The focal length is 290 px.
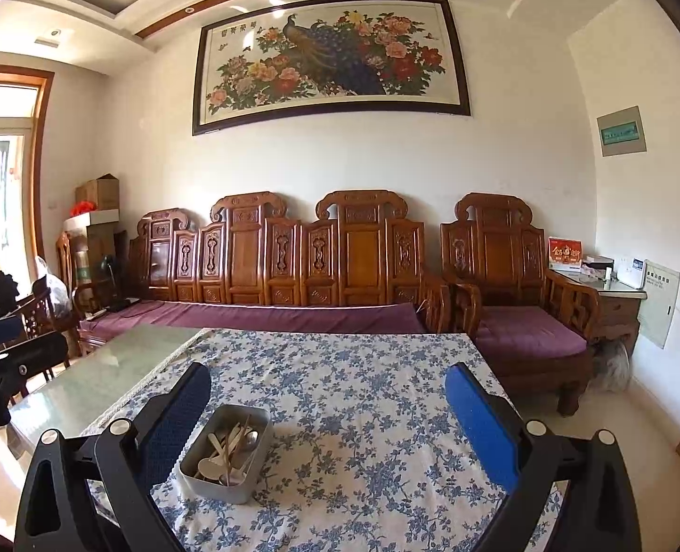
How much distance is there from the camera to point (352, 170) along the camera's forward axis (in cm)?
164.0

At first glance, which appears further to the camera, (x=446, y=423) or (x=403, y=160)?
(x=403, y=160)

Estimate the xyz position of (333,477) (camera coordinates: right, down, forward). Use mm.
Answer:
(-8, 347, 412)

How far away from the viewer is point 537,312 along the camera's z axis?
1.34 m

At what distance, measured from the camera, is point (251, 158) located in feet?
5.55

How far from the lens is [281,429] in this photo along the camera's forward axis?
0.54m

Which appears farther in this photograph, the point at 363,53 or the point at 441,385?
the point at 363,53

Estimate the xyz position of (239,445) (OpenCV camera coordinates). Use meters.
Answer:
(-0.190, 0.326, 0.464)

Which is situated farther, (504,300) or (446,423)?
(504,300)

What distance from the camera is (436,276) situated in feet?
4.67

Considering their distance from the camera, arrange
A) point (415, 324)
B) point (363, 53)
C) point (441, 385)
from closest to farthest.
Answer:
point (441, 385), point (415, 324), point (363, 53)

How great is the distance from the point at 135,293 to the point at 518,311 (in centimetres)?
257.3

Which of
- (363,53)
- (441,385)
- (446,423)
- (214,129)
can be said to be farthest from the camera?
(214,129)

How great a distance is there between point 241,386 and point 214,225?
1359 mm

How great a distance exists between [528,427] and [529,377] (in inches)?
48.95

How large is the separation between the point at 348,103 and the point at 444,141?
0.62 meters

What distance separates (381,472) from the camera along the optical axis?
42.0 cm

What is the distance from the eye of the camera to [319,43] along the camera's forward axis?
1.44 m

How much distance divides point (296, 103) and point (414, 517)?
6.387 ft

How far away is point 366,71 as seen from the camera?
4.806 ft

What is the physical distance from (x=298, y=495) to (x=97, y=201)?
2395 mm

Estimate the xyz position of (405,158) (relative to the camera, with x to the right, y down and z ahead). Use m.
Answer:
(0.391, -0.692, 1.586)

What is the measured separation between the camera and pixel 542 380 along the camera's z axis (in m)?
0.98
